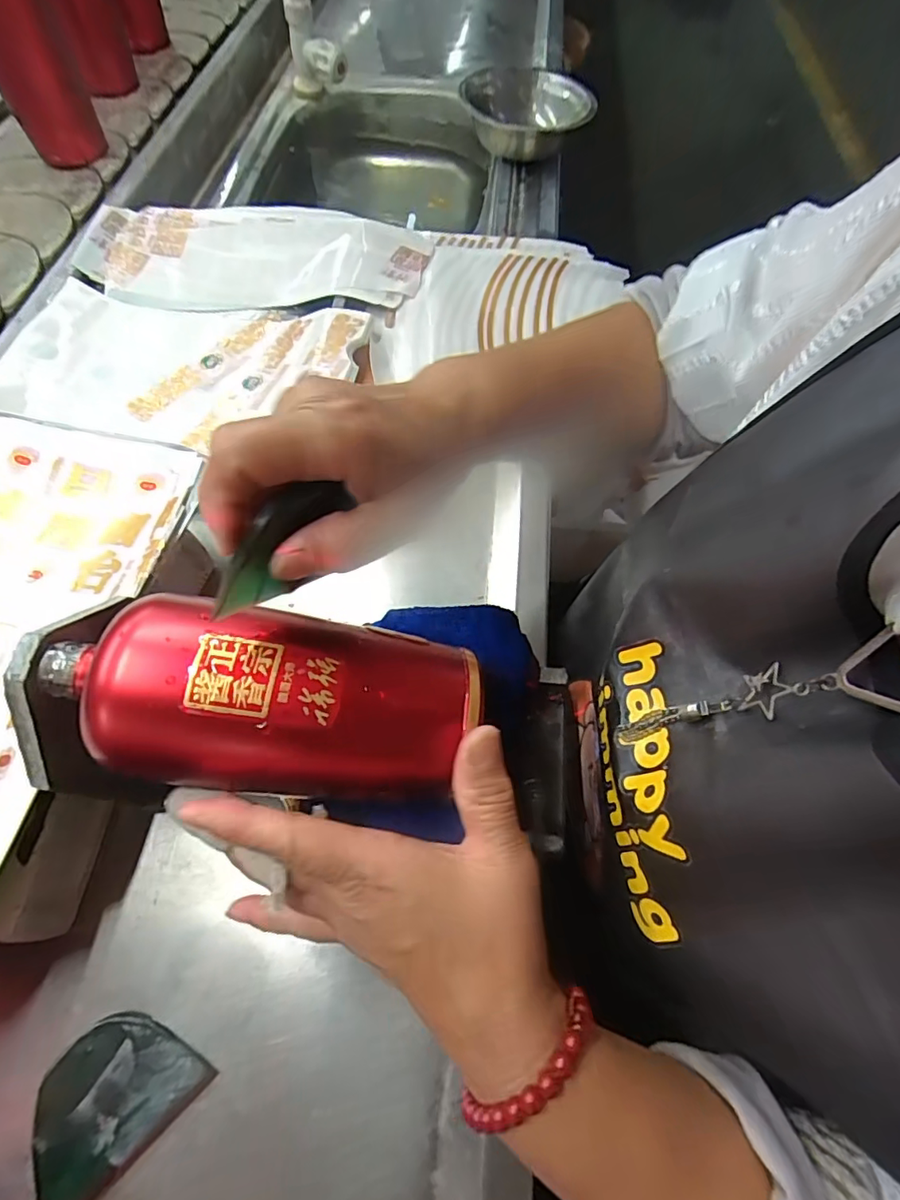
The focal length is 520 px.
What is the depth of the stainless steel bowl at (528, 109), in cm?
63.8
